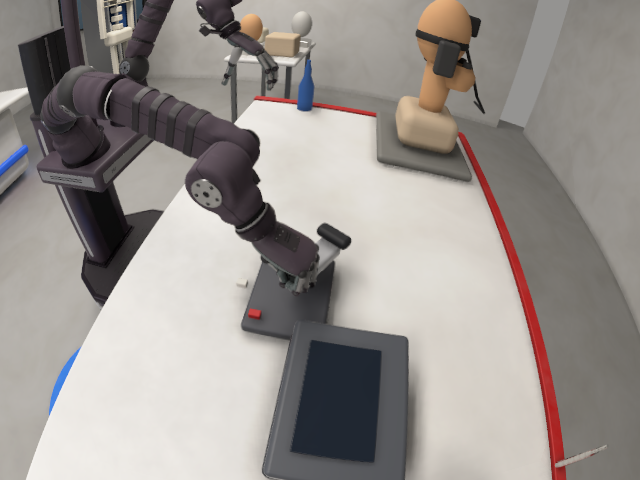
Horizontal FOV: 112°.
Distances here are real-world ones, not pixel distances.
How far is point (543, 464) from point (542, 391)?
165 mm

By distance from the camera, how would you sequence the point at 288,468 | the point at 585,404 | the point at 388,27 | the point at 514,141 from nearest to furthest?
the point at 288,468 < the point at 585,404 < the point at 388,27 < the point at 514,141

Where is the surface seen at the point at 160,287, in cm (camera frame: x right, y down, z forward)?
(-34.5, 10.3, 64.5)

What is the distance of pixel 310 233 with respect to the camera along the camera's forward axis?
2.665 ft

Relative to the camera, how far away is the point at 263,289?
2.122 ft

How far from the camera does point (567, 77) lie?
2.705m

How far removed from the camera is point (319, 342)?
19.39 inches

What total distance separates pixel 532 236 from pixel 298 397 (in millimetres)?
2416

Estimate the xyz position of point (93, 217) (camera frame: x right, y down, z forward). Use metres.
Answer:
(-0.934, -0.093, 1.121)

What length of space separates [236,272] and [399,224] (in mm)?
452

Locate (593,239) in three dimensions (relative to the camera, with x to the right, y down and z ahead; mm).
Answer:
(2513, -5, 2263)

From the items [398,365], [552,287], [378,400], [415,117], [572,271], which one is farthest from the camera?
[572,271]

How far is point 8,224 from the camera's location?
165.0 cm

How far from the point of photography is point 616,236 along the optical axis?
78.08 inches

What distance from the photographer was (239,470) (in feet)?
1.363

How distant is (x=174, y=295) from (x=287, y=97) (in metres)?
2.022

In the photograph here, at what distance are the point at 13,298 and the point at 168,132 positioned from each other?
6.004 ft

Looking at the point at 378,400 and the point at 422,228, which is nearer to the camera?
the point at 378,400

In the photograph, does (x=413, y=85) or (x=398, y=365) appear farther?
(x=413, y=85)

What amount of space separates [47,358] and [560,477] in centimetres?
192.5

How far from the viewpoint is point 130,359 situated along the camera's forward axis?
20.42 inches

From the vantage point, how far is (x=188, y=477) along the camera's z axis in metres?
0.392

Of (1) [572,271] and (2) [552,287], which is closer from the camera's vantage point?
(2) [552,287]
